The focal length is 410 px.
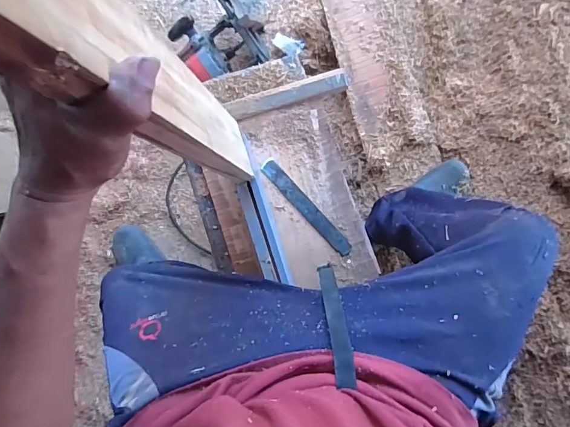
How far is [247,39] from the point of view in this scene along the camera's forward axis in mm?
1053

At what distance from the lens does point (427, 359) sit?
1.656 ft

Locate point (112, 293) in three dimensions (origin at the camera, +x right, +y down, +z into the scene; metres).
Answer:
(-0.286, 0.133, 0.708)

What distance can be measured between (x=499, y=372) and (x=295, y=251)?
1.156 feet

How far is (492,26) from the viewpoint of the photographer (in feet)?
3.409

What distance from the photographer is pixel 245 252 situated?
2.391 ft

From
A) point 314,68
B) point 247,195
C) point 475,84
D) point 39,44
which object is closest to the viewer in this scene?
point 39,44

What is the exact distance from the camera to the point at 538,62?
0.931m

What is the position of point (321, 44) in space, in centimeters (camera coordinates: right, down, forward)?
(10.7, -48.2, 117.0)

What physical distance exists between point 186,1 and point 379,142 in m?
0.723

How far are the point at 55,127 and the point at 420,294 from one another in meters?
0.466

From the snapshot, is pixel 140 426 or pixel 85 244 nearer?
pixel 140 426

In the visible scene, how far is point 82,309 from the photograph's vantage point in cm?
124.3

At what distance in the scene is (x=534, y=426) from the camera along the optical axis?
948mm

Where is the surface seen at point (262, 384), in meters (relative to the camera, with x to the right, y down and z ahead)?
(-0.026, 0.202, 0.495)

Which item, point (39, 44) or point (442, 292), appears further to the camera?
point (442, 292)

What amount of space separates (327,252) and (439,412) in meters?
0.305

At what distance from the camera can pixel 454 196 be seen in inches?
31.02

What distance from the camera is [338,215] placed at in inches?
28.04

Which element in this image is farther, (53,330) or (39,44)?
(53,330)

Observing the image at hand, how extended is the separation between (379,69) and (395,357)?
809 millimetres

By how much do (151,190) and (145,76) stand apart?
1.071 metres

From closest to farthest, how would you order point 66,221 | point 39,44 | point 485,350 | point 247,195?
1. point 39,44
2. point 66,221
3. point 485,350
4. point 247,195
